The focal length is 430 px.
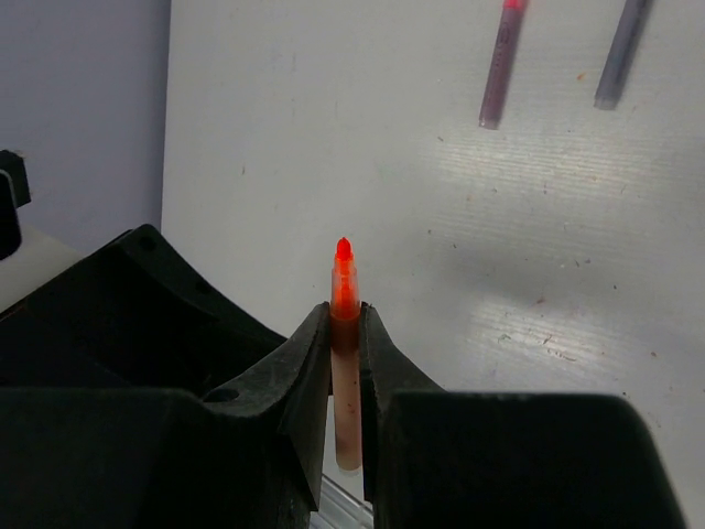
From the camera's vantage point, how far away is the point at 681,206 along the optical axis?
248mm

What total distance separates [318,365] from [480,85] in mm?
288

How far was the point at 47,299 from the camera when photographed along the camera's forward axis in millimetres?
167

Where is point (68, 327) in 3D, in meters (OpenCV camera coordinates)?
(-0.116, 0.026, 0.170)

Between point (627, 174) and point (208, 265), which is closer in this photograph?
point (627, 174)

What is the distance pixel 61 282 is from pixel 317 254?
0.29 m

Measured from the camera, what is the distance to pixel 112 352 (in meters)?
0.18

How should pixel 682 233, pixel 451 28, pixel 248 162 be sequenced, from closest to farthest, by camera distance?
pixel 682 233, pixel 451 28, pixel 248 162

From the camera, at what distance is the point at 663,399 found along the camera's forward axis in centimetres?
26.0

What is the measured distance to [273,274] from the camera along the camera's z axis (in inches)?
19.92

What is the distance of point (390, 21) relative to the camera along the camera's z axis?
375mm

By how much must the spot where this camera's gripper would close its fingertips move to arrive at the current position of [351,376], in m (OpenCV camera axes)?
(0.002, 0.022, 0.003)

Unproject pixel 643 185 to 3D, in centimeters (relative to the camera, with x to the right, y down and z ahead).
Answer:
(17.1, -4.6, 26.0)

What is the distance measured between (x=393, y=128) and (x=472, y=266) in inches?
5.52

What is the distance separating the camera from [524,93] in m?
0.30

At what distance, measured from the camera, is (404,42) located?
0.37 m

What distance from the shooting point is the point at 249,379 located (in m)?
0.08

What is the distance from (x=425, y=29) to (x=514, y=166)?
0.14 metres

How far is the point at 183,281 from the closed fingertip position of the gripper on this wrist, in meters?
0.09

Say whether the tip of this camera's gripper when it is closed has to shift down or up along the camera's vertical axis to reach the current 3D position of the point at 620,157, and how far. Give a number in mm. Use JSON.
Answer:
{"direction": "up", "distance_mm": 84}

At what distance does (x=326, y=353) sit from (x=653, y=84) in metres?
0.26

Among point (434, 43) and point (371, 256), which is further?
point (371, 256)

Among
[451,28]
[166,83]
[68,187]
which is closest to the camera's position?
[451,28]

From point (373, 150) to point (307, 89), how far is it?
11.5 centimetres

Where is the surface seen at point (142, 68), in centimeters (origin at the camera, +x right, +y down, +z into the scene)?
(-33.2, -29.3, 65.0)

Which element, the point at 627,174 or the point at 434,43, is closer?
the point at 627,174

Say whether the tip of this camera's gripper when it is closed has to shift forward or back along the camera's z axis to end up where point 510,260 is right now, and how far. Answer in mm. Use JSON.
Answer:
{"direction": "forward", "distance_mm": 169}
